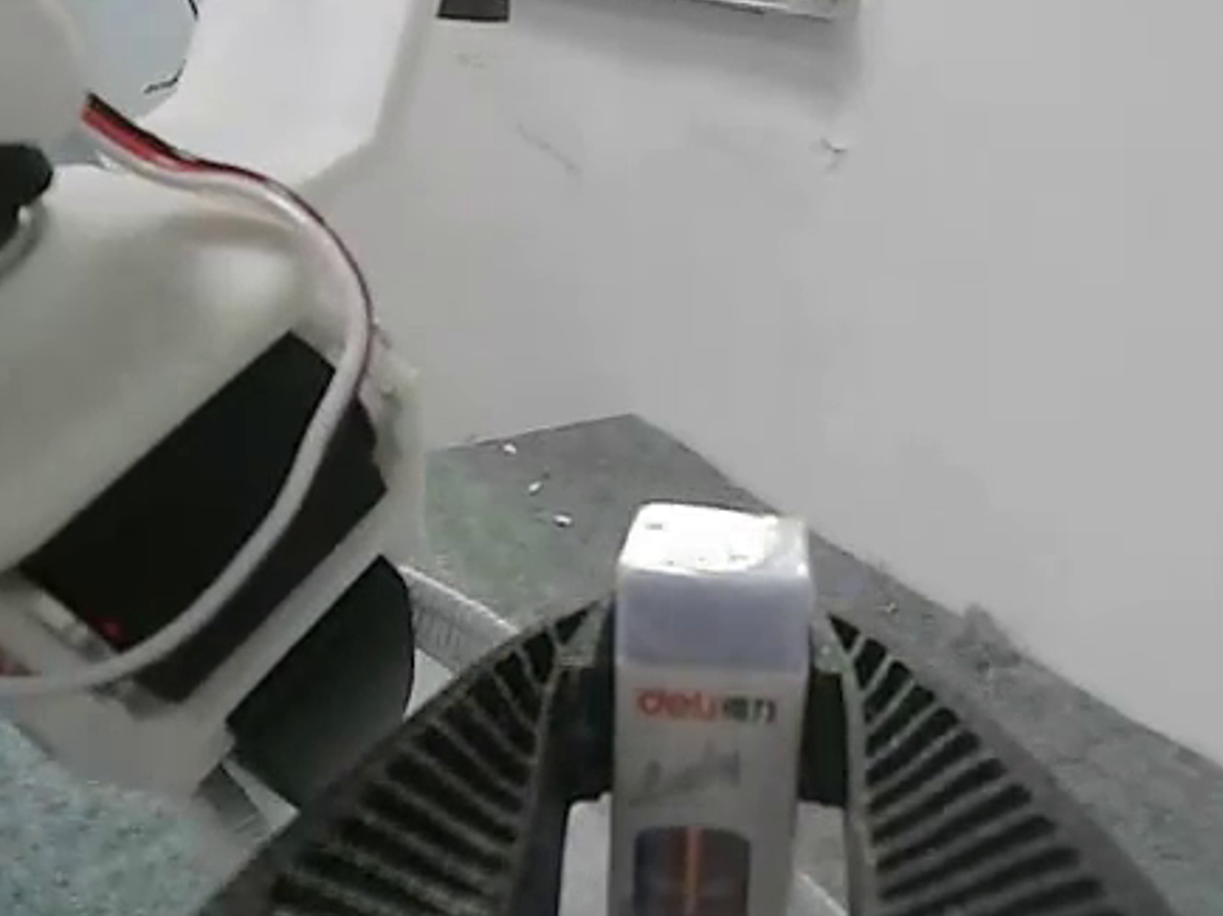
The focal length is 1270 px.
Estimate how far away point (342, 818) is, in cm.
9.0
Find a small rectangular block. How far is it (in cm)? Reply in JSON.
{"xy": [711, 807], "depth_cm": 11.8}
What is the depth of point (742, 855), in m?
0.119
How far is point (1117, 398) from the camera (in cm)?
49.0
